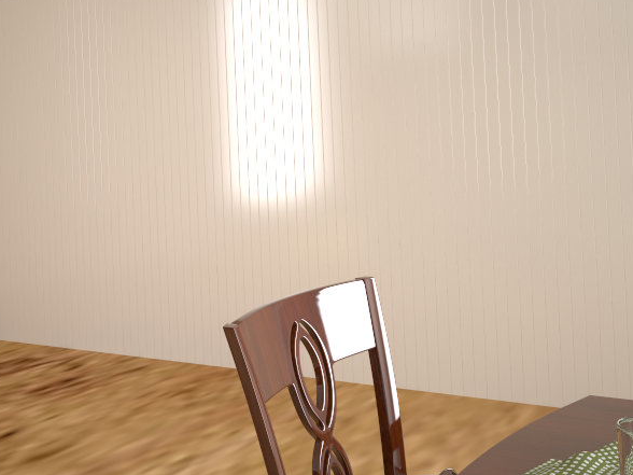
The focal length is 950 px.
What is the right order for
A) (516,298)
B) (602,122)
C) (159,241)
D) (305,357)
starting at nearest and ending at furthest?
(602,122) → (516,298) → (305,357) → (159,241)

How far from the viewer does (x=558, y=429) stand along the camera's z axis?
1244 millimetres

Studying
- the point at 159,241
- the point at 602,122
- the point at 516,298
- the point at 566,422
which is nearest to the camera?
the point at 566,422

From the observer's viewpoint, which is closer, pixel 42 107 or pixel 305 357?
pixel 305 357

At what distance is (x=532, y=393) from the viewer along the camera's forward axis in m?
3.98

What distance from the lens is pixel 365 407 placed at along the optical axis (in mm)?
3993

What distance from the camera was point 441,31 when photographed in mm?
3947

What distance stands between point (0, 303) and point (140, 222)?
1147mm

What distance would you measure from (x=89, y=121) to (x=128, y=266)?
79 cm

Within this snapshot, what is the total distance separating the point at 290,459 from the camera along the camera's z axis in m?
3.42

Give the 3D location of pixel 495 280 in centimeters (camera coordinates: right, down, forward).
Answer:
(73, 17, 399)

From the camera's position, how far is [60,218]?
5.12 m

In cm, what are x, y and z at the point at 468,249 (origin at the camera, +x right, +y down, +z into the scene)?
(63, 4, 402)

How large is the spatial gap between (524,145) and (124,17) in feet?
7.10

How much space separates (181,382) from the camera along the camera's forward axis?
14.6 feet

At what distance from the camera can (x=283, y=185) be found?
4413mm

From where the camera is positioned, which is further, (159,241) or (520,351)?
(159,241)

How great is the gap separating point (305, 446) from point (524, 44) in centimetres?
176

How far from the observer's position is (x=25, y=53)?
16.8ft

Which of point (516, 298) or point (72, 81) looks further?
point (72, 81)

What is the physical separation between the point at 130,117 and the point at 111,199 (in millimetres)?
448

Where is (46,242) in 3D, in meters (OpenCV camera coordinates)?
(-1.48, 0.03, 5.18)

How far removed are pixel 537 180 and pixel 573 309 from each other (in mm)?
517
